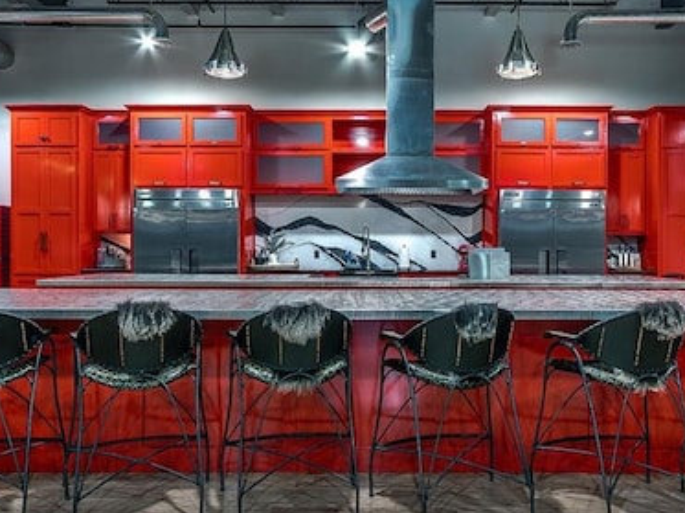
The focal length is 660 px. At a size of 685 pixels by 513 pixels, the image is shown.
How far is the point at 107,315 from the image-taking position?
2813 mm

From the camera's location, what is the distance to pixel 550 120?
22.8 feet

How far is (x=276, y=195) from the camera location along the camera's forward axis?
7782 millimetres

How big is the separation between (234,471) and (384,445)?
76cm

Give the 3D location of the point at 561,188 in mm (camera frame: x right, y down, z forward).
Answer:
(2368, -736, 6932)

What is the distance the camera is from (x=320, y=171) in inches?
294

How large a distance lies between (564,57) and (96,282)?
5588 mm

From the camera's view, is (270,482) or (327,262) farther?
(327,262)

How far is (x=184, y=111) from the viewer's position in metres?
7.20

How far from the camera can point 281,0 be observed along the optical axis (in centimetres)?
743

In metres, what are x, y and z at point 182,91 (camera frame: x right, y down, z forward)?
(-1.85, -1.94, 7.79)

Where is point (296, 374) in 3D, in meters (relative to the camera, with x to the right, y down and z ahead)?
(-0.18, 0.48, 2.77)

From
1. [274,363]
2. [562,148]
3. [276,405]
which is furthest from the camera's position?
[562,148]

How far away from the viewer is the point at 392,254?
772 centimetres

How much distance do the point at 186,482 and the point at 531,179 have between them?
4.99m

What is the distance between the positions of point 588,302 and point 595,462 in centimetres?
80

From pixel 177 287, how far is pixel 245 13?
4.04m

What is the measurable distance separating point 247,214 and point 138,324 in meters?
4.61

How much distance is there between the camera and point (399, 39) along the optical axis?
484 centimetres

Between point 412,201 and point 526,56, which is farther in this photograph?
point 412,201

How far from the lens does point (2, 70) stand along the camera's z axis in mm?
7925

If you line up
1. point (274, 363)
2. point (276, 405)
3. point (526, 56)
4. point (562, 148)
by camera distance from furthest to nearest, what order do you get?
point (562, 148) → point (526, 56) → point (276, 405) → point (274, 363)

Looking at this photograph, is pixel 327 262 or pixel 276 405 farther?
pixel 327 262
